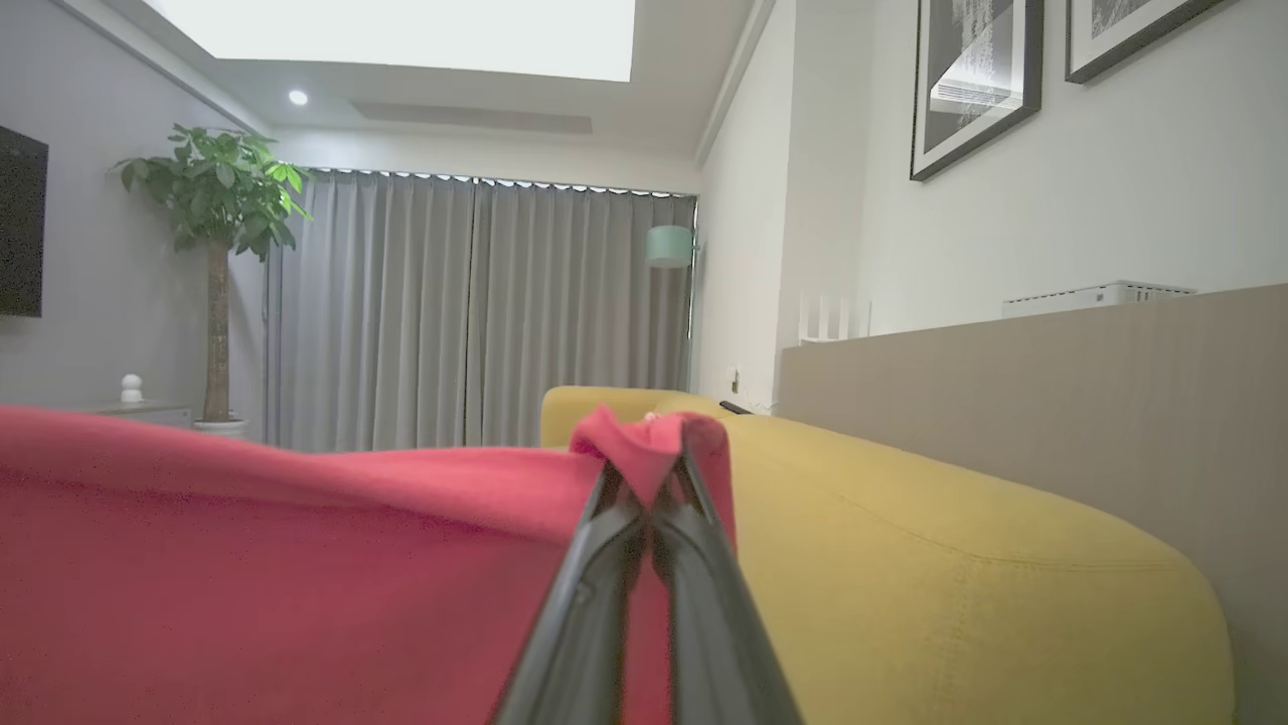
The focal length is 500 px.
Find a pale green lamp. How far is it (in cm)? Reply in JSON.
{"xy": [669, 247], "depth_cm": 290.5}
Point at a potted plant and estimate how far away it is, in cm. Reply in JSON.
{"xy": [216, 202], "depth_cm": 246.5}
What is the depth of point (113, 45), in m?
2.10
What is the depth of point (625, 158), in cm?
339.4
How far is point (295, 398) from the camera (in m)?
3.33
